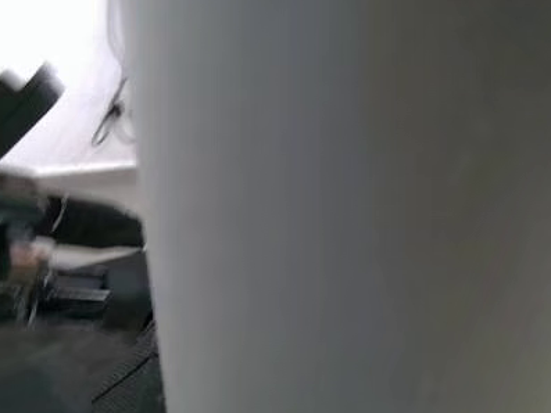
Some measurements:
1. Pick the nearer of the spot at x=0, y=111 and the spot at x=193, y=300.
The spot at x=193, y=300.
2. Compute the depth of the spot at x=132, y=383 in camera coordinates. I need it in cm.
7.5 cm.
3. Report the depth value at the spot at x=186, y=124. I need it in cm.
5.0 cm.
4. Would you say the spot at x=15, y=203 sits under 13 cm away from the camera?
No.
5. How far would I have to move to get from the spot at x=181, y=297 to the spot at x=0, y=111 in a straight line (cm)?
18.5 cm.
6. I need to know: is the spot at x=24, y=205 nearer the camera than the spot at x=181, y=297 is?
No.
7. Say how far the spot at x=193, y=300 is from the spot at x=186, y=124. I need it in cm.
1.8 cm.
